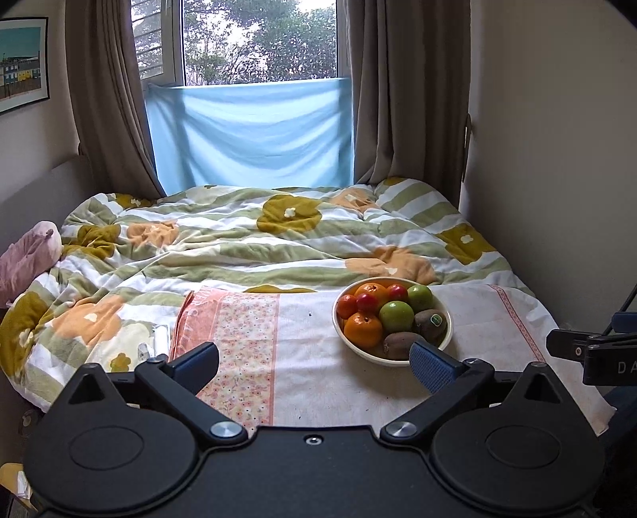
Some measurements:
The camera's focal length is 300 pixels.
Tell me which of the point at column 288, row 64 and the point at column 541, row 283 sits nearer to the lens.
point at column 541, row 283
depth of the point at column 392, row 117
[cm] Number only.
118.7
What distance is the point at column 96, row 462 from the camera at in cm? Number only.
4.0
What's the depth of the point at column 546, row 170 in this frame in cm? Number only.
81.4
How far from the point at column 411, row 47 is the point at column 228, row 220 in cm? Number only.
115.6
